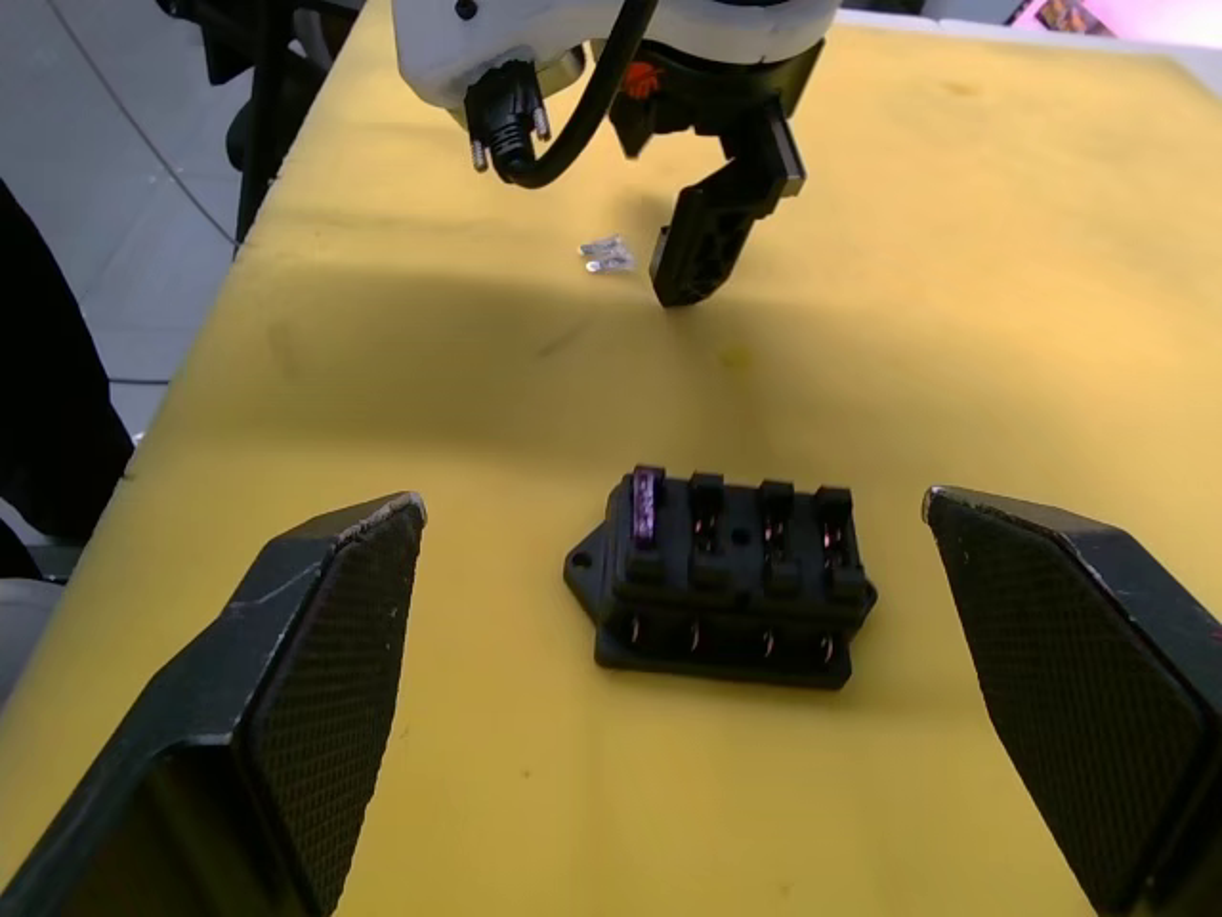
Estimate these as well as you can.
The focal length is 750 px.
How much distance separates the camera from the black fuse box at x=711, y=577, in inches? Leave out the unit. 6.6
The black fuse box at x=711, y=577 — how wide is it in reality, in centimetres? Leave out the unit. 4.7
